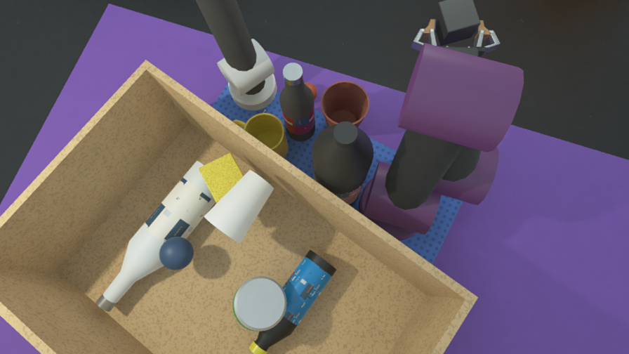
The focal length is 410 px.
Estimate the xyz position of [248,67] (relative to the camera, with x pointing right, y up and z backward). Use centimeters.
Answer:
(-11.9, 19.6, -74.1)

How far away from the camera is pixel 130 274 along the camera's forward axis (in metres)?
0.721

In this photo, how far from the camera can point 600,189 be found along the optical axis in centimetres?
80.1

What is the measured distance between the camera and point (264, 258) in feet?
2.555

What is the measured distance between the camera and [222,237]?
0.791m

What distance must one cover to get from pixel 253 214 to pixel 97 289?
366mm

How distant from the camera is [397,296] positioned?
2.481 ft

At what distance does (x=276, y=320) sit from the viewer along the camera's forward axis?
0.657 metres

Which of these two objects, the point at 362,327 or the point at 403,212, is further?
the point at 362,327

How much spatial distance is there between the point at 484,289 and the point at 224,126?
0.549 metres

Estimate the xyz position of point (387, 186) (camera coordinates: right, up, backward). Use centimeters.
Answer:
(11.5, -1.5, -65.4)

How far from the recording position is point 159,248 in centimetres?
72.0

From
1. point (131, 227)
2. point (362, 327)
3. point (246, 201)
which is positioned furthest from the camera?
point (131, 227)

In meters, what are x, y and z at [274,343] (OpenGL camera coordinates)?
(-0.069, -0.283, -0.703)

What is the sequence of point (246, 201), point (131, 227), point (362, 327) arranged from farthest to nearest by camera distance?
point (131, 227), point (362, 327), point (246, 201)

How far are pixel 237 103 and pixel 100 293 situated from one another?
1.469 ft

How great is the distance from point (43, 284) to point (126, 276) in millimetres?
129

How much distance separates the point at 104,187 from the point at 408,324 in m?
0.595

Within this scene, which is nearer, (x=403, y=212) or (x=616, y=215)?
(x=403, y=212)

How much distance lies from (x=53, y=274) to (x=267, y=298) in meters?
0.411

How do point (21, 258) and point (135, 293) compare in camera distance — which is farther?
point (135, 293)

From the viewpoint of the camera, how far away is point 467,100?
43.0 centimetres

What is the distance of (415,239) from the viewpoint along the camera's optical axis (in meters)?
0.785
